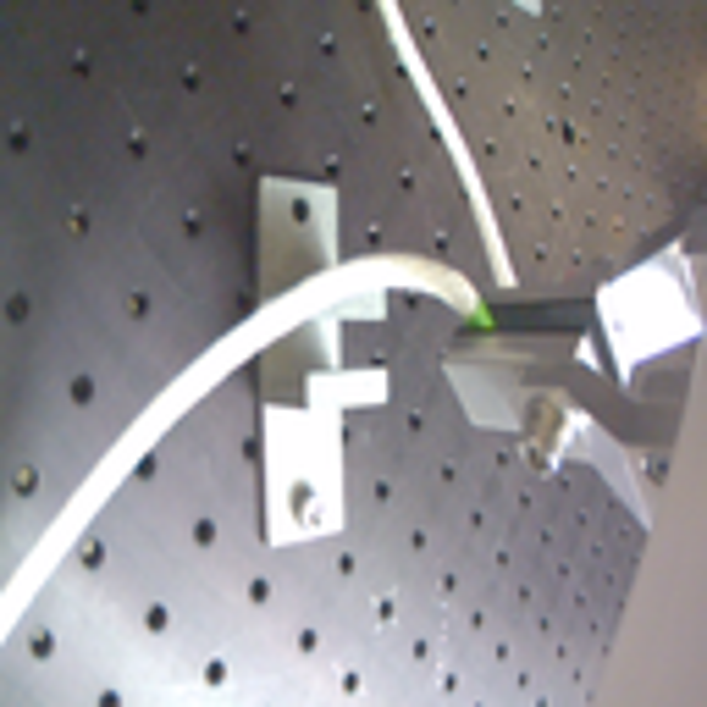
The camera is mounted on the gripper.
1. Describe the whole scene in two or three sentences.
A dark metal surface with a grid of small holes fills most of the view, with a flat metal bracket fixed to it. A white cable arches across the bracket toward a dark piece with a bit of green at its end, and another pale strand runs down from the top. Shiny metal parts and a plain pale surface are at the right.
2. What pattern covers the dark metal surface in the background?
A grid of small round holes
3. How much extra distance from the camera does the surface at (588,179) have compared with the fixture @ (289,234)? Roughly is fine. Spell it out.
twelve centimetres
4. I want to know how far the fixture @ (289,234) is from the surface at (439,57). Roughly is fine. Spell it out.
ten centimetres
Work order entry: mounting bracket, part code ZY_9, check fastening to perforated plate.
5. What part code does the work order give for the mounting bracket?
The part code given for the mounting bracket is ZY_9.
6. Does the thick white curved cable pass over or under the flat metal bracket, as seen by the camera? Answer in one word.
Over
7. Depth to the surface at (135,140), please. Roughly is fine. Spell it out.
sixteen centimetres
